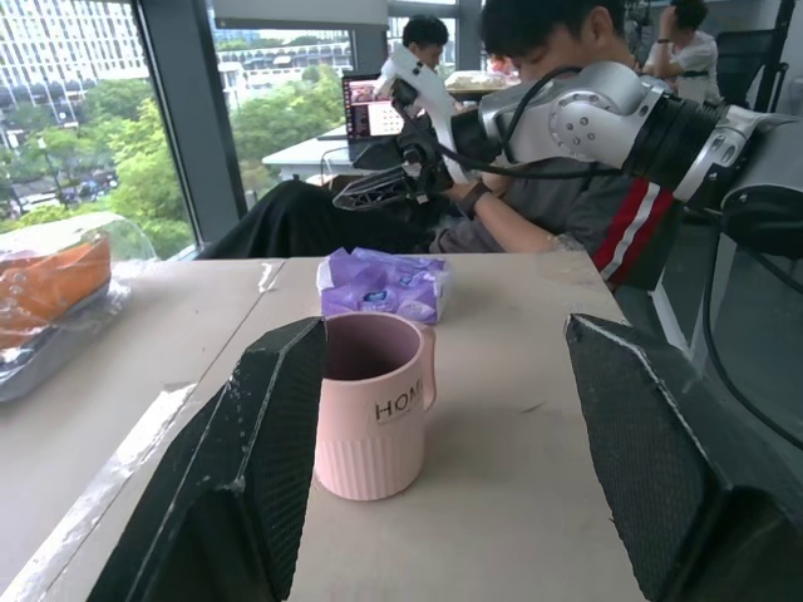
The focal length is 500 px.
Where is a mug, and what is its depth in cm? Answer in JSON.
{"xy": [378, 389], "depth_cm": 26.4}
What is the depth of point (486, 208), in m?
0.870
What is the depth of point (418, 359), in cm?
28.3
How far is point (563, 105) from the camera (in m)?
0.348
